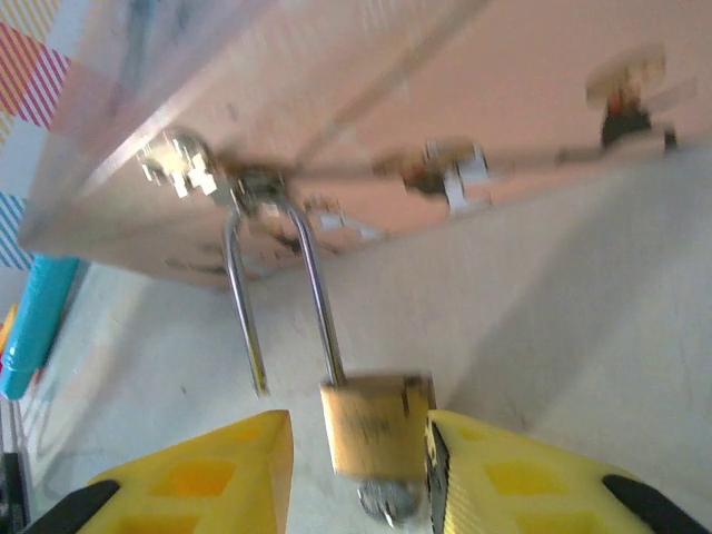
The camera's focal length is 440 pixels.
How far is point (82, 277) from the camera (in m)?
0.395
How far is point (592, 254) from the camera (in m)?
0.106
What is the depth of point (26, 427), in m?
0.397
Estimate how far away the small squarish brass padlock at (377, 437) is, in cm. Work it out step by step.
Real span: about 2.7 cm
Endpoints: (377, 375), (377, 478)
Span in pixels = 478 - 375 = 103 px
Depth = focal length * real span / span in pixels = 440 * 2.7 / 103 = 11.5 cm
